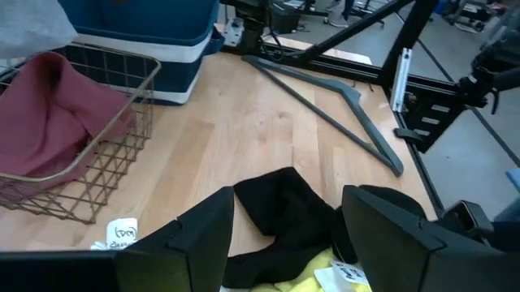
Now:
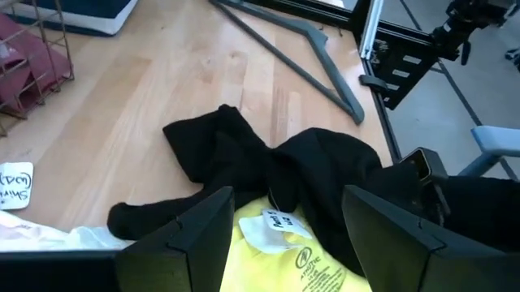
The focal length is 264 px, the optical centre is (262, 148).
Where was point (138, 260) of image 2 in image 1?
on the gripper
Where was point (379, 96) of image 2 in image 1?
[414, 147]
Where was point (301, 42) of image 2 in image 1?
[337, 100]
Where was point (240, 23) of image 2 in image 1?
[283, 85]
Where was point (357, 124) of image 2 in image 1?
[397, 176]
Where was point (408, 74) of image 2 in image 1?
[437, 121]
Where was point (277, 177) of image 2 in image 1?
[340, 232]
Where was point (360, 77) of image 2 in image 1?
[394, 130]
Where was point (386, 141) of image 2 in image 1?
[427, 192]
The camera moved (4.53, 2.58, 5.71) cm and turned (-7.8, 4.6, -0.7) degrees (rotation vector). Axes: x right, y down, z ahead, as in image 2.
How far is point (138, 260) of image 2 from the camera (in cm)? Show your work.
In image 1: it moves with the camera, so can't triangulate
Estimated depth ≈ 4.0 cm
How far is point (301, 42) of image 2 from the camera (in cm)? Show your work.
In image 1: (337, 100)
Lens distortion: small
With the camera's turn undone = (337, 100) rotated by (7.8, -4.6, 0.7) degrees = (317, 64)
Parallax in y = 64 − 42 = 22 px
Pixels from centre = 64 − 148 = -84 px
Depth = (focal length × move down − pixels from centre × move ahead) / parallax = (264 × 2.58 − (-84) × 5.71) / 22 = (681.12 − (-479.64)) / 22 = 1160.76 / 22 = 52.8 cm
